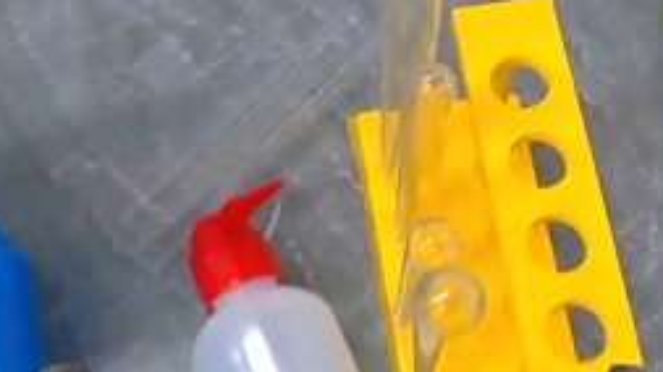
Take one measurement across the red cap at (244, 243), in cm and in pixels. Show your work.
Real size ≈ 3.2 cm
Opposite edges: (225, 202), (260, 279)
Size in pixels = √((260 − 225)² + (279 − 202)²) = 85 px
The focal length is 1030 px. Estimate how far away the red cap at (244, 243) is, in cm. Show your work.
Depth = focal length × real size / size in pixels = 1030 × 3.2 / 85 = 38.8 cm
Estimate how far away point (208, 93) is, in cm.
47.4
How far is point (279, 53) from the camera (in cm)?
48.2
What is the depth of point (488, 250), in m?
0.409
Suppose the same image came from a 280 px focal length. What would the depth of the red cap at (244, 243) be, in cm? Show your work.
Depth = focal length × real size / size in pixels = 280 × 3.2 / 85 = 10.5 cm
